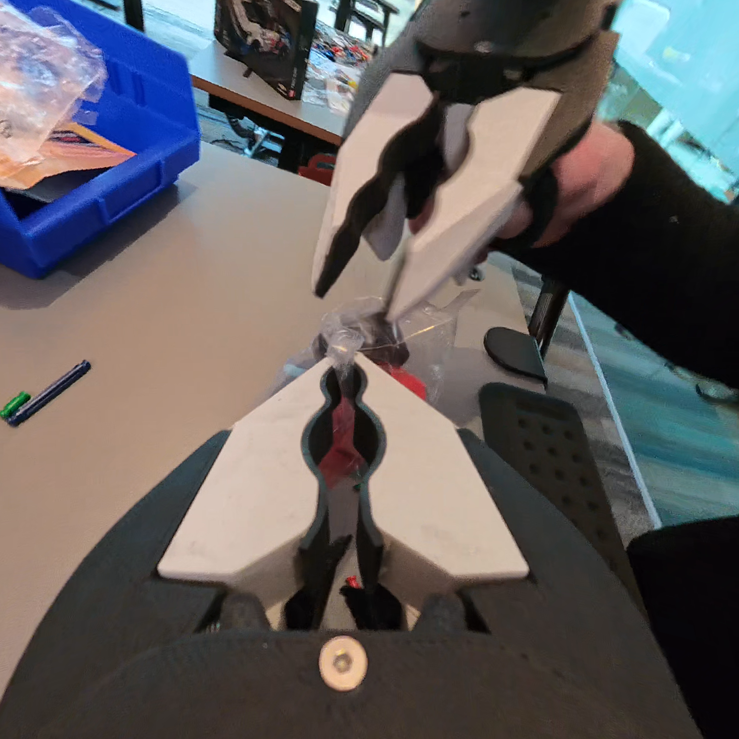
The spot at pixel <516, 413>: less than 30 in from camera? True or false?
True
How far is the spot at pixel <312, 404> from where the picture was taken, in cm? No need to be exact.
10 cm
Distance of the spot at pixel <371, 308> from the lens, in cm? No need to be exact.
16 cm
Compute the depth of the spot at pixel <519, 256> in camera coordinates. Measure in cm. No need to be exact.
29 cm
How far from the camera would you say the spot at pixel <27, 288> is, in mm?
263 mm
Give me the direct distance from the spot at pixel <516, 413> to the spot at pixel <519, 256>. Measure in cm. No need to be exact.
13 cm
